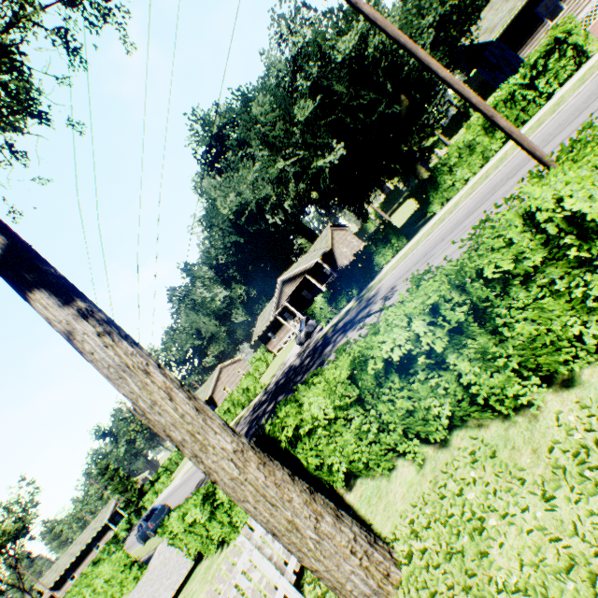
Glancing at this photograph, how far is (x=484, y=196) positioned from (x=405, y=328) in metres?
11.8

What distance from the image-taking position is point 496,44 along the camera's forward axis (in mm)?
22109

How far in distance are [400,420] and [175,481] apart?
50679mm

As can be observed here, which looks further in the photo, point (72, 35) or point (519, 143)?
point (72, 35)

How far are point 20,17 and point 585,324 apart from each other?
15518 mm

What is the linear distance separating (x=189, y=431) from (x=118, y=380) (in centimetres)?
114

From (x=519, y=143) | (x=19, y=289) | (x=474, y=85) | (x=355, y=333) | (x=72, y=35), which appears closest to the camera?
(x=19, y=289)

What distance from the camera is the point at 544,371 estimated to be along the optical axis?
146 inches

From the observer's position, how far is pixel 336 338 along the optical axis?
59.4 ft

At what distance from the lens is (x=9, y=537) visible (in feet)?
112

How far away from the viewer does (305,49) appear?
45.6ft

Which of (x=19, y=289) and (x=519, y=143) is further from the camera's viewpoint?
(x=519, y=143)

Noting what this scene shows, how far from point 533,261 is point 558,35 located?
18.4 metres

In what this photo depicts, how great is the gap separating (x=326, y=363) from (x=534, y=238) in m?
13.3

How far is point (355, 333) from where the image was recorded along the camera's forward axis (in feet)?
49.6

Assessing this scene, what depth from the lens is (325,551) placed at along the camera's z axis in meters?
3.72

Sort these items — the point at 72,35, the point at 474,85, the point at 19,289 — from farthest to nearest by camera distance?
1. the point at 474,85
2. the point at 72,35
3. the point at 19,289

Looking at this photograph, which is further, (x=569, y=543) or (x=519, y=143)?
(x=519, y=143)

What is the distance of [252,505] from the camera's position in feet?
12.3

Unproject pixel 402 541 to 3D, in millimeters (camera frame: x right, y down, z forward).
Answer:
(1441, 3383, 4172)

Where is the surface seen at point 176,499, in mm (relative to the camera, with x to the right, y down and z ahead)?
(-11911, 19429, 28984)

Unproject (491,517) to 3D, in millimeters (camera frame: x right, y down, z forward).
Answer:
(2227, 2518, 3451)

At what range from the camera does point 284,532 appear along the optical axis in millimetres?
3729
